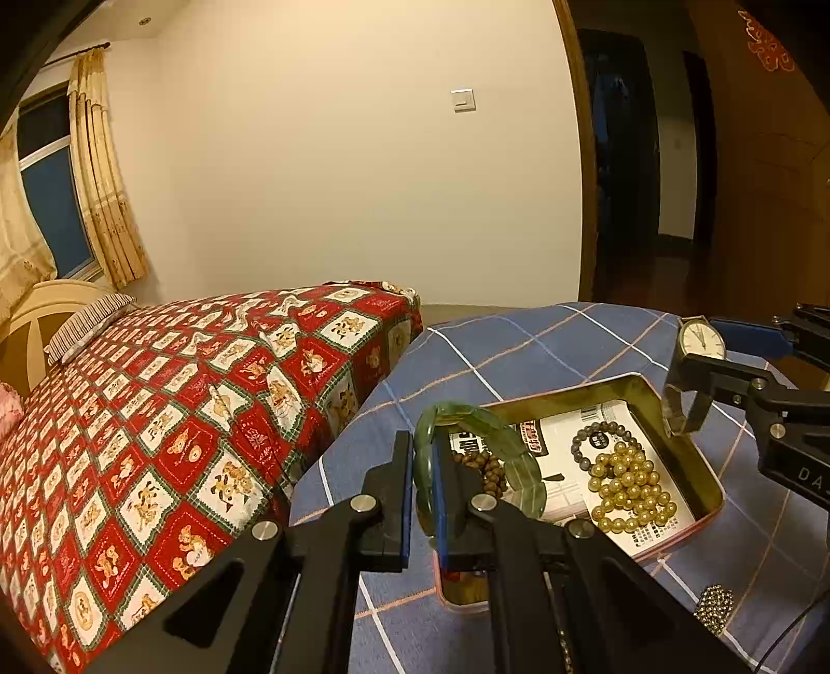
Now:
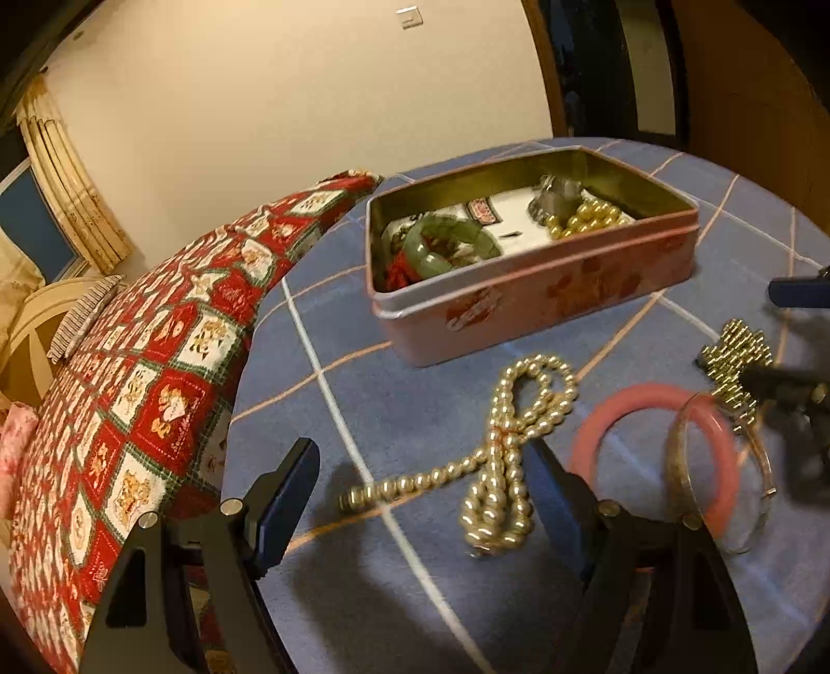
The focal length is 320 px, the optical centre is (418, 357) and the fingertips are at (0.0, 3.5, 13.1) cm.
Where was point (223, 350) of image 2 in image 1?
[249, 508]
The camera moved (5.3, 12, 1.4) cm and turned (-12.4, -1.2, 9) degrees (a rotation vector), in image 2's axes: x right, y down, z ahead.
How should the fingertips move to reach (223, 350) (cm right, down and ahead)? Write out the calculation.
Match in image 1: (249, 508)
Lens distortion: too large to triangulate
Depth by eye: about 27.2 cm
Right of the camera: about -19.2 cm
Down from the camera: about -0.6 cm
From the fingertips = (right, down, depth) - fingertips = (-19.2, -0.6, 27.2) - (0.0, 3.5, 13.1) = (-19.2, -4.1, 14.1) cm
Between the fingers? no
